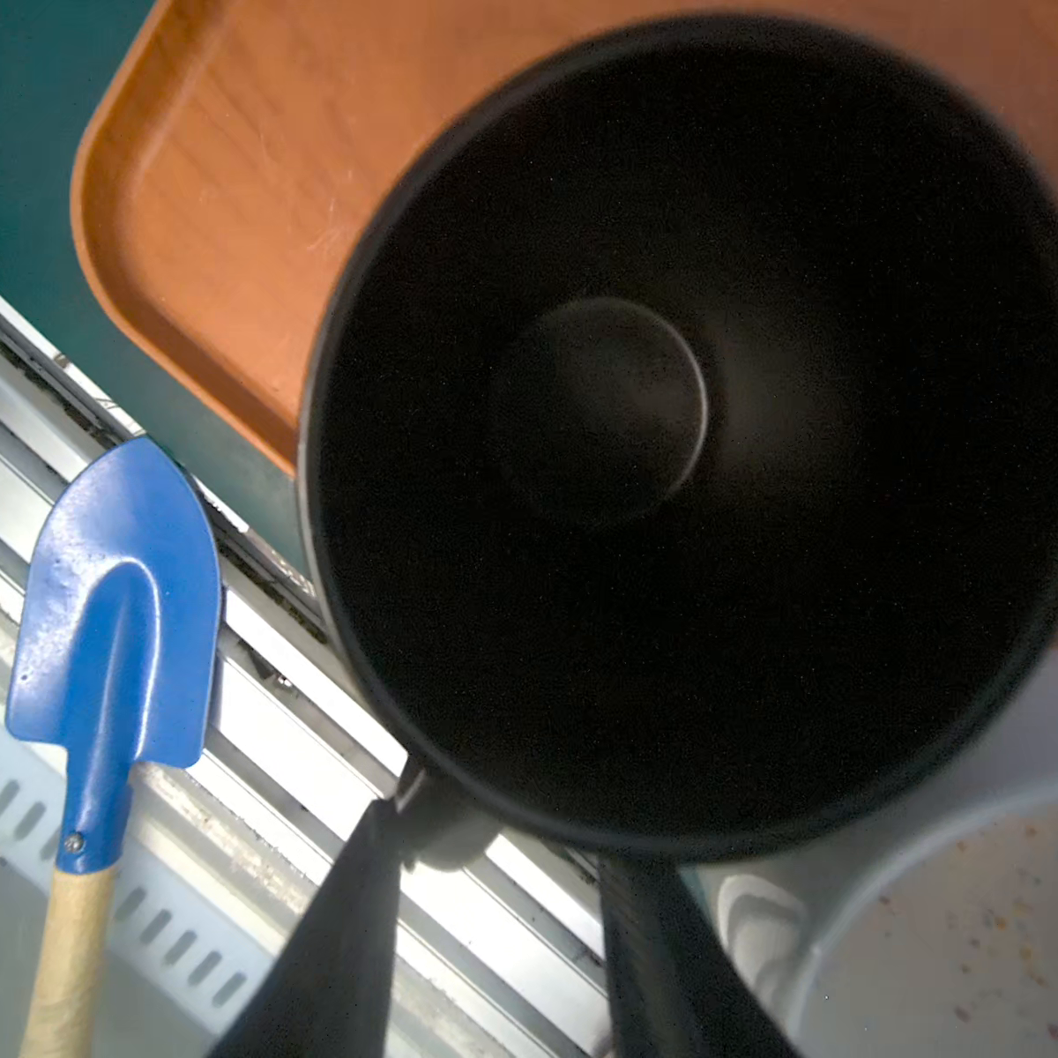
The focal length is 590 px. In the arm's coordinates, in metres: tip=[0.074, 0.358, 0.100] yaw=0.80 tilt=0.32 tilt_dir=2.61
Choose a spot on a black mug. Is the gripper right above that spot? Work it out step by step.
Black mug: at (692, 438)
Going straight down, the gripper lands at: (503, 621)
Offset right in the image ~ 0.050 m
Offset up in the image ~ 0.052 m
Image right, in the arm's axes = (cos(yaw), sin(yaw)) = (cos(0.80), sin(0.80)) = (0.697, 0.717)
Image up, in the arm's axes = (-sin(yaw), cos(yaw)) = (-0.717, 0.697)
Move = offset right * image right + offset up * image up = 0.050 * (0.697, 0.717) + 0.052 * (-0.717, 0.697) = (-0.002, 0.072) m
New position = tip + move = (0.074, 0.358) + (-0.002, 0.072) = (0.072, 0.430) m
Distance to move = sqrt((-0.002)**2 + 0.072**2) = 0.072 m
Lined up (within 0.02 m)? 0.072 >= 0.02, so no
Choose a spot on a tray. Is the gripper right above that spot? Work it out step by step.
Tray: at (203, 182)
Going straight down, the gripper lands at: (503, 621)
Offset right in the image ~ -0.084 m
Offset up in the image ~ 0.116 m
Image right, in the arm's axes = (cos(yaw), sin(yaw)) = (cos(0.80), sin(0.80)) = (0.697, 0.717)
Image up, in the arm's axes = (-sin(yaw), cos(yaw)) = (-0.717, 0.697)
Move = offset right * image right + offset up * image up = -0.084 * (0.697, 0.717) + 0.116 * (-0.717, 0.697) = (-0.142, 0.021) m
New position = tip + move = (0.074, 0.358) + (-0.142, 0.021) = (-0.068, 0.379) m
Distance to move = sqrt((-0.142)**2 + 0.021**2) = 0.144 m
Lined up (within 0.02 m)? 0.144 >= 0.02, so no
